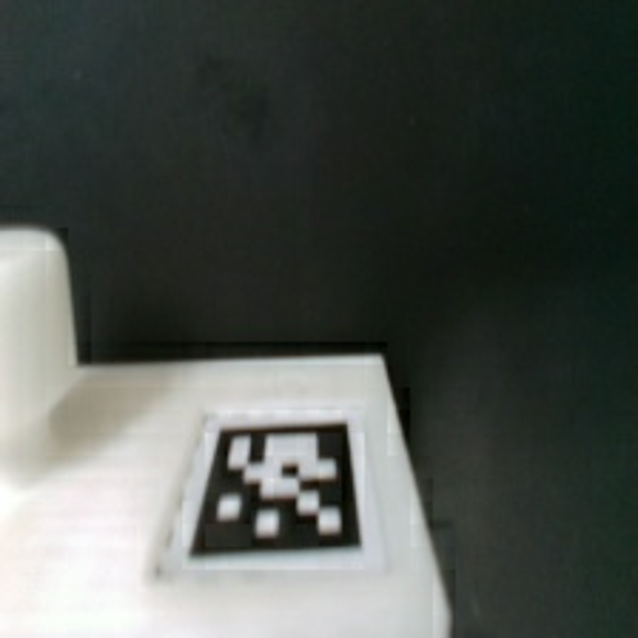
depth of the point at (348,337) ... 3.6 in.
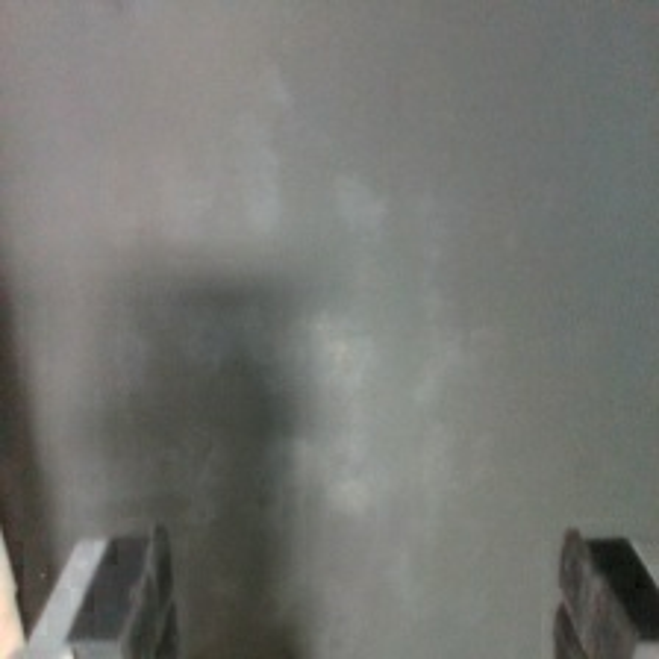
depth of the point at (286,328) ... 6.0 in.
